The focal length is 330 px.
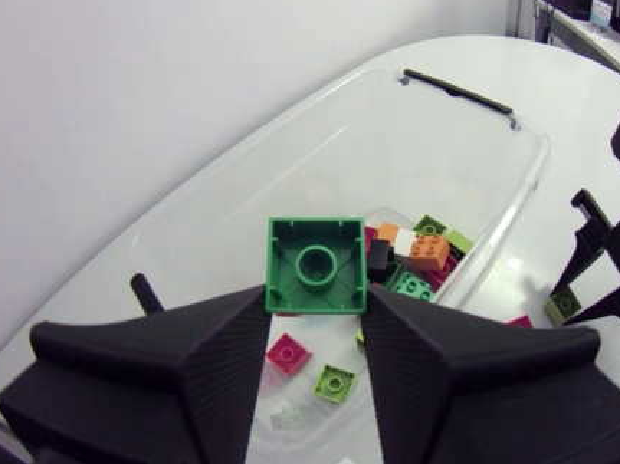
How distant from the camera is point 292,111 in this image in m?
0.580

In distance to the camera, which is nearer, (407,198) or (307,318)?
(307,318)

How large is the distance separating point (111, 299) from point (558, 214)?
24.64 inches

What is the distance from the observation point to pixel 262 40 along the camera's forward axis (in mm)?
474

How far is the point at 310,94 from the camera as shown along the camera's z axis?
0.611 m

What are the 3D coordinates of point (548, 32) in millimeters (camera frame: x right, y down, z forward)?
(984, -794, 875)

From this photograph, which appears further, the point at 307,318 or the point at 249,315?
the point at 307,318

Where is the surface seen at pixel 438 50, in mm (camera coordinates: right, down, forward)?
(297, -414, 627)

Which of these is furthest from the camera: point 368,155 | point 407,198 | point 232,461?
point 407,198

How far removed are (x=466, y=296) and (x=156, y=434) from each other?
0.156 metres

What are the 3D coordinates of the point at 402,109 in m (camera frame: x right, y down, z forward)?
(0.089, -0.116, 0.289)

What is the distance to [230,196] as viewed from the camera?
0.247 meters

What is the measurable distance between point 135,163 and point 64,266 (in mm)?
220

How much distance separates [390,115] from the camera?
11.96 inches

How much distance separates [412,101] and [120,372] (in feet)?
0.982

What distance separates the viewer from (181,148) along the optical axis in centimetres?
49.0

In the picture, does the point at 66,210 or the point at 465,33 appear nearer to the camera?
the point at 66,210

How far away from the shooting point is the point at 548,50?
1.898 feet

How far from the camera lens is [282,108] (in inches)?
23.10

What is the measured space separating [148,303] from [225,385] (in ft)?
0.436

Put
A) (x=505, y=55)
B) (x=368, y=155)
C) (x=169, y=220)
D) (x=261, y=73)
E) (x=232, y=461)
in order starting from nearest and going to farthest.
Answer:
(x=232, y=461) → (x=169, y=220) → (x=368, y=155) → (x=261, y=73) → (x=505, y=55)

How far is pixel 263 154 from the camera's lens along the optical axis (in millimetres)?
251

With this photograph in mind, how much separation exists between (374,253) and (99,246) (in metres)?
0.445
